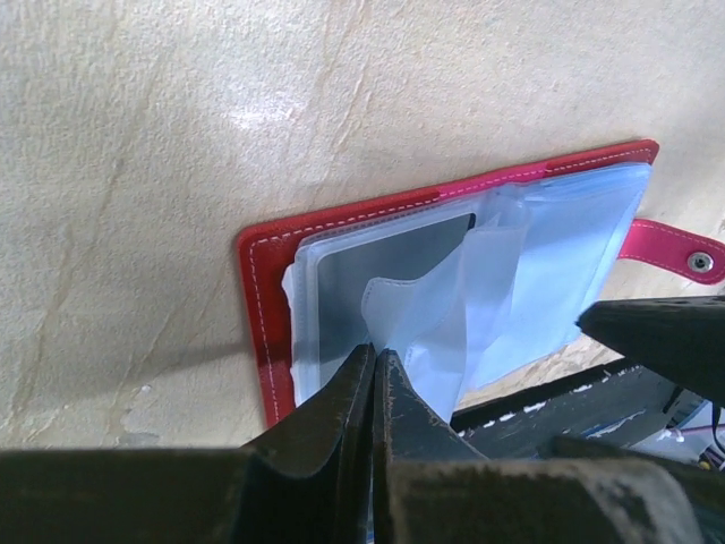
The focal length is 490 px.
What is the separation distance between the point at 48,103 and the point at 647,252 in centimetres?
21.7

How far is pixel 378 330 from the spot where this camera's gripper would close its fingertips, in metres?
0.008

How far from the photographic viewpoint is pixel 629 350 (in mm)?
146

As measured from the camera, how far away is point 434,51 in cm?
11.8

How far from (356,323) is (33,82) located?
0.100m

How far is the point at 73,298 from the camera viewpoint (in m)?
0.112

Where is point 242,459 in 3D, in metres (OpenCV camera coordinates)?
(-0.008, 0.013, 0.034)

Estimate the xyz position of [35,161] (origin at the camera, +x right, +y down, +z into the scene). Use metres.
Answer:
(-0.060, -0.020, 0.094)

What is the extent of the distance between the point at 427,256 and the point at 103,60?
0.098 m

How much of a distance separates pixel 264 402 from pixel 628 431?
350mm

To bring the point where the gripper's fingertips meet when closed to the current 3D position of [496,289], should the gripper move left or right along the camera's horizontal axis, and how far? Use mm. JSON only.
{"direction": "right", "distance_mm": 42}

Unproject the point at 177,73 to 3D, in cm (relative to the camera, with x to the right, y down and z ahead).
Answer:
(-3.5, -3.8, 9.6)

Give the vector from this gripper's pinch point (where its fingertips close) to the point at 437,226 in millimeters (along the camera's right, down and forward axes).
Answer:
(19, -40, 1)

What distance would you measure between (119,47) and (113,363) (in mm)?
75

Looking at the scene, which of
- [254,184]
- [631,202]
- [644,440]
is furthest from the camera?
[644,440]

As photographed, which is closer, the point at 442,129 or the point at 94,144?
the point at 94,144

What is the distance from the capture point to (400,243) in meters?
0.146

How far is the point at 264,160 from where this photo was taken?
11.4cm

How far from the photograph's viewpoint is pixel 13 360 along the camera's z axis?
0.114 m

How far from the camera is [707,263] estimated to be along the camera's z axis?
0.618 feet

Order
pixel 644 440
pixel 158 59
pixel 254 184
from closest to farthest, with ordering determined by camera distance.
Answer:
pixel 158 59
pixel 254 184
pixel 644 440

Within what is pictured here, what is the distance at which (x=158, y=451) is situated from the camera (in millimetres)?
34

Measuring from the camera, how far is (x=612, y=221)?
0.186m

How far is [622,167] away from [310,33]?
132mm

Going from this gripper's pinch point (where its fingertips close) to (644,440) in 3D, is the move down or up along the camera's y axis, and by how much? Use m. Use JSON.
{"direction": "down", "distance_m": 0.128}

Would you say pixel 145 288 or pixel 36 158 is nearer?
pixel 36 158

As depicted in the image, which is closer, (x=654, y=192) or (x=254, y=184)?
(x=254, y=184)
